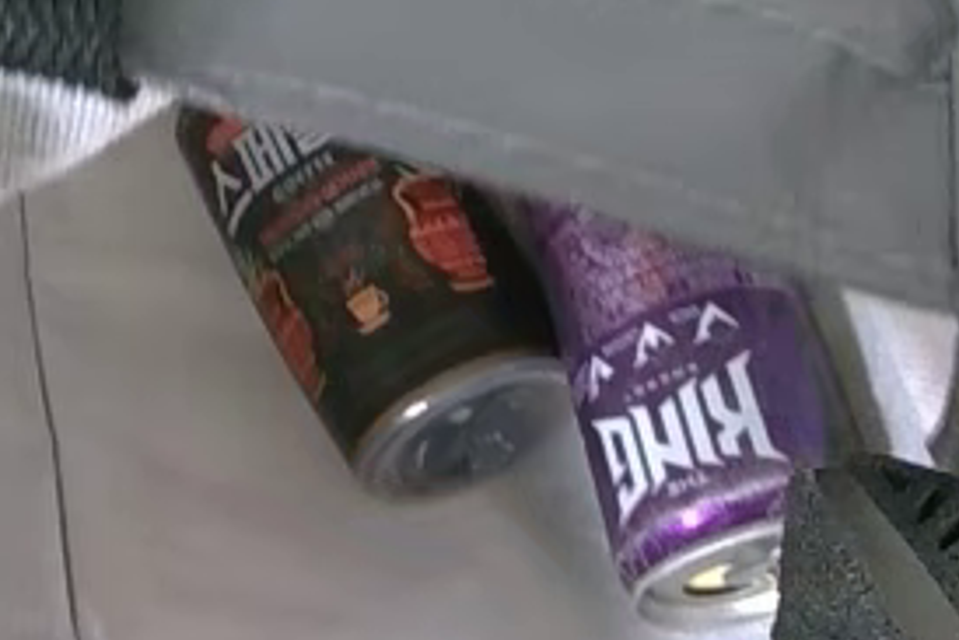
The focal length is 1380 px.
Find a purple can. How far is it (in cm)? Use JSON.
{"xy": [687, 351], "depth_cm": 28.5}
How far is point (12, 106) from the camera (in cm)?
16.7
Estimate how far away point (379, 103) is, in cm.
13.2
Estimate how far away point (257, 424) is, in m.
0.365
